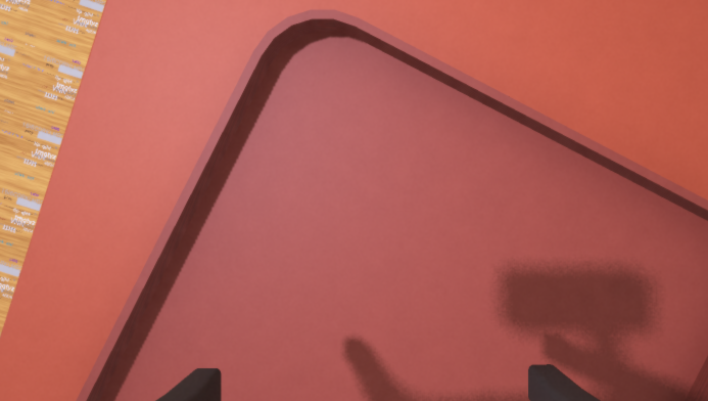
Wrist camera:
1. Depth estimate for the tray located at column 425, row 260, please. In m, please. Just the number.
0.249
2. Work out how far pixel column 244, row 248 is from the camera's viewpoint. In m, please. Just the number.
0.252
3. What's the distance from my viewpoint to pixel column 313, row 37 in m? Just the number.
0.245
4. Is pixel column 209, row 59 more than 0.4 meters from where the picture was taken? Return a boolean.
False
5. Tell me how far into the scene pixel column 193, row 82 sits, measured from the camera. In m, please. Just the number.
0.252
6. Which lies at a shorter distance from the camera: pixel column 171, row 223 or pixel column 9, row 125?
pixel column 171, row 223
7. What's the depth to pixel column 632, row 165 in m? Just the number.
0.223
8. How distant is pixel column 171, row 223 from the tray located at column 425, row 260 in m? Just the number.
0.133
